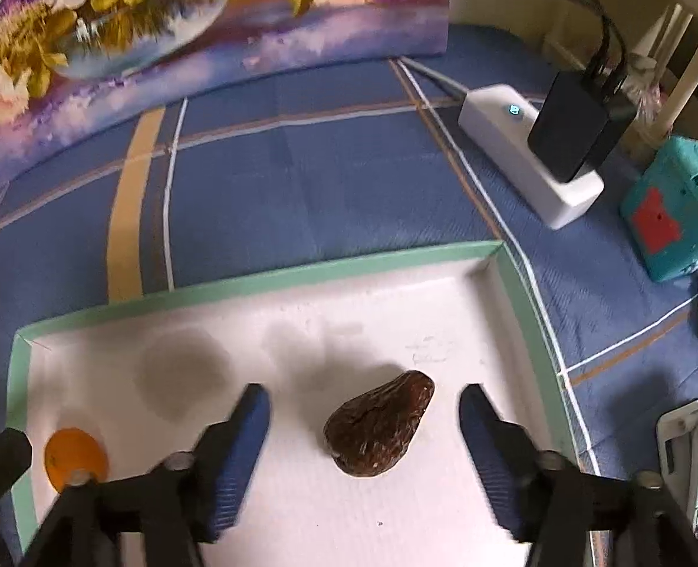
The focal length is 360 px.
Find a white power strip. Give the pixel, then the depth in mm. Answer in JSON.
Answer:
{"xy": [519, 155], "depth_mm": 204}

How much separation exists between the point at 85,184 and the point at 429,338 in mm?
278

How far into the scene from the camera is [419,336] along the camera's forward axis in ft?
0.573

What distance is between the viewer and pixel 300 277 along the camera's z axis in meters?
0.165

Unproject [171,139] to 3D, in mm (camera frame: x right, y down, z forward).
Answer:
(-137, -112, 241)

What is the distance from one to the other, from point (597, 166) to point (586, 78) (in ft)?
0.218

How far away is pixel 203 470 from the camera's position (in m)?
0.069

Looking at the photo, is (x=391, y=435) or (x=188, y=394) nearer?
(x=391, y=435)

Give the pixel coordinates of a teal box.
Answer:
(682, 205)

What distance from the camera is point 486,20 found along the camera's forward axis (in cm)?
33.4

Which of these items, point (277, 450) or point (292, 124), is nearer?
point (277, 450)

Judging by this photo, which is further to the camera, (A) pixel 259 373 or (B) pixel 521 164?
(B) pixel 521 164

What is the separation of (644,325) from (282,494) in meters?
0.232

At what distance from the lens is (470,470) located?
0.145 meters

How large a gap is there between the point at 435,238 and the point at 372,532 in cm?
15.6

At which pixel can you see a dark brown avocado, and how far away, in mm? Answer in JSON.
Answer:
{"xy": [378, 426], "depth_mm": 131}

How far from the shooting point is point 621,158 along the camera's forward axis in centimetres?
24.5

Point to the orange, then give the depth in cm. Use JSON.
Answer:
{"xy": [75, 458], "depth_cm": 12.0}

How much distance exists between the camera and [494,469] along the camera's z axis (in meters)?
0.072

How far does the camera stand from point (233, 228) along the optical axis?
200 millimetres

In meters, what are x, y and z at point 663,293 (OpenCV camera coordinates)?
(0.219, 0.004, 0.182)
